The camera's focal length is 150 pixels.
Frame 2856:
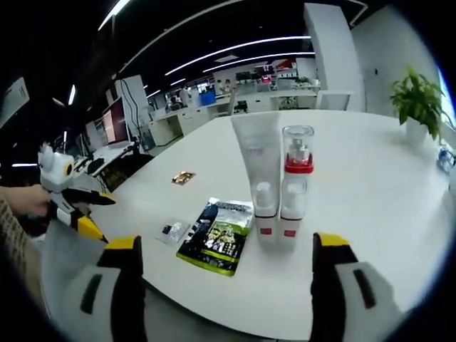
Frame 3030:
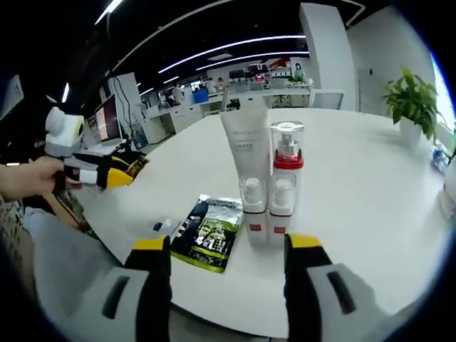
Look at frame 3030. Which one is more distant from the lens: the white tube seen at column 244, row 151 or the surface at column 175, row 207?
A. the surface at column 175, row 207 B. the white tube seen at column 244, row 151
A
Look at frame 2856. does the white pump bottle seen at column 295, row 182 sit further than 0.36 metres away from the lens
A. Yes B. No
B
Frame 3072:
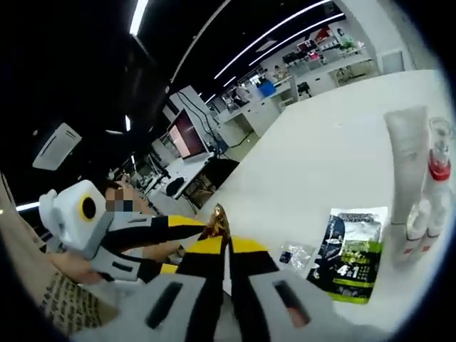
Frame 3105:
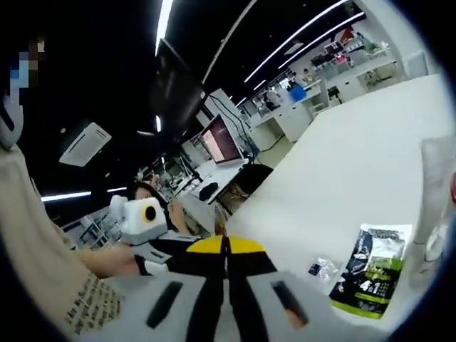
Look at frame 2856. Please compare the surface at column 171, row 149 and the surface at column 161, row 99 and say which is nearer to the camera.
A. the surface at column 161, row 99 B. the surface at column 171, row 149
B
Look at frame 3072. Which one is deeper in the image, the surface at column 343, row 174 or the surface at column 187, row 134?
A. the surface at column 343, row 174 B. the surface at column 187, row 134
B
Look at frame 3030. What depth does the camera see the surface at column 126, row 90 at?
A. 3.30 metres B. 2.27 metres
A
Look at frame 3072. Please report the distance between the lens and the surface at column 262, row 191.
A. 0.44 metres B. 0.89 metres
A
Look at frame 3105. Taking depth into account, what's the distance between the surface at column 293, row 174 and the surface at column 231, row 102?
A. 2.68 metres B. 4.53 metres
B
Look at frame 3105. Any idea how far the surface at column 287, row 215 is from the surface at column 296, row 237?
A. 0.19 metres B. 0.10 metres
B
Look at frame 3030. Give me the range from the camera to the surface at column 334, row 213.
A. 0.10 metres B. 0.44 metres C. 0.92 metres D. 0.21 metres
D
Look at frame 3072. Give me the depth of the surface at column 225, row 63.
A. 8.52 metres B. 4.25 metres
B
